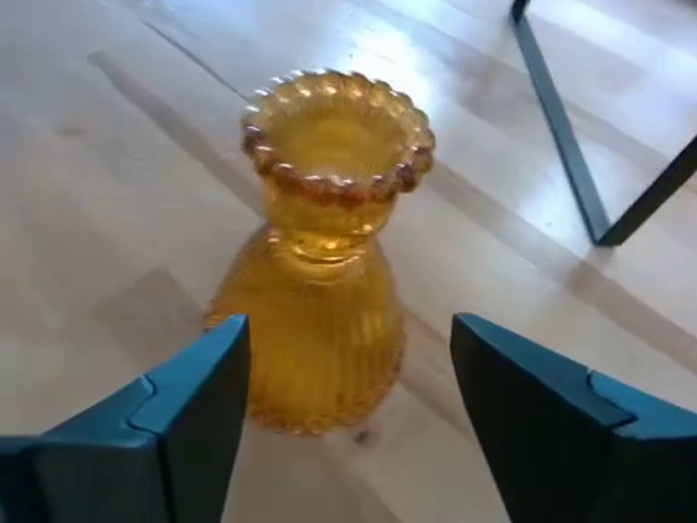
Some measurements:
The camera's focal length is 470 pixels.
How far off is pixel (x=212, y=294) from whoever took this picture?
~170 mm
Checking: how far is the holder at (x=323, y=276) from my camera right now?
~118 mm
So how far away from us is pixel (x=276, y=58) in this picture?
~260 mm
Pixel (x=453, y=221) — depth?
~207 mm
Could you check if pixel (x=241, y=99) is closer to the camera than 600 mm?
yes
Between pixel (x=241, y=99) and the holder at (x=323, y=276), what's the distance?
~153 mm
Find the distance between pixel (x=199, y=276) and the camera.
~174 mm
